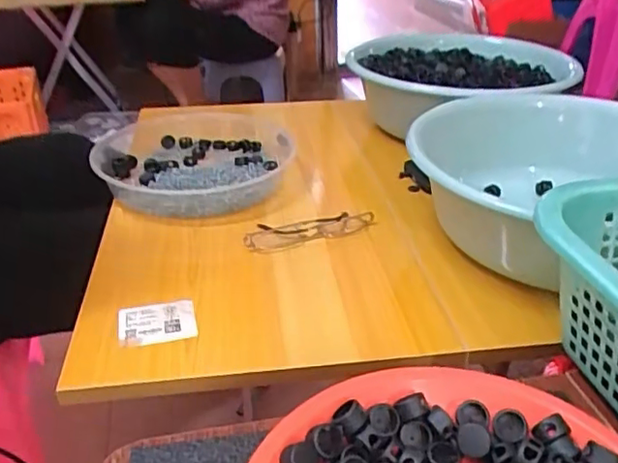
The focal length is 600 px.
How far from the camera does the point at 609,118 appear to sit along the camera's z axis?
609 mm

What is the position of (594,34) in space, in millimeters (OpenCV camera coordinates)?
(1112, -768, 2341)

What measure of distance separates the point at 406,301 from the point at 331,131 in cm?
45.8

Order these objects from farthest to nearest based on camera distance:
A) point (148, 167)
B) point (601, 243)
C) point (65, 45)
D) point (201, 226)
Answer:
point (65, 45), point (148, 167), point (201, 226), point (601, 243)

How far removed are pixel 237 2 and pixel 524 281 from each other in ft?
4.887

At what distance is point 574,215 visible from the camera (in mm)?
386

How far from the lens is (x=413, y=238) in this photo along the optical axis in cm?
65.9

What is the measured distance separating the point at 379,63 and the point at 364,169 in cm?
21.8

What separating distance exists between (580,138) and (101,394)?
0.538 metres

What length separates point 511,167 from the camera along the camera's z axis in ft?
2.198

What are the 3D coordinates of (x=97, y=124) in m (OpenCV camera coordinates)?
(-0.696, -0.352, 1.973)

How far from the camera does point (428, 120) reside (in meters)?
0.626

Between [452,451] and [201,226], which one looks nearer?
[452,451]

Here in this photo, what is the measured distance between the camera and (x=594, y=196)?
0.388 m

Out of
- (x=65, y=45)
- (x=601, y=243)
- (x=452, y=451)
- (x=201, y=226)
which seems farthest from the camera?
(x=65, y=45)

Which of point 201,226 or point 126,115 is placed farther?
point 126,115

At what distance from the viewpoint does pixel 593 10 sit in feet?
7.641

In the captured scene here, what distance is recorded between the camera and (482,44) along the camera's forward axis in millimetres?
901

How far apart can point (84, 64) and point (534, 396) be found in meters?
2.103

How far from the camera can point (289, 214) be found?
64.1cm

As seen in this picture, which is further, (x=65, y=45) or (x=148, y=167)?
(x=65, y=45)

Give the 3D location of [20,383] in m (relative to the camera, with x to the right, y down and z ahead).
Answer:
(-0.406, 0.214, 0.846)

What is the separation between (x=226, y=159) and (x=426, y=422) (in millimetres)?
496
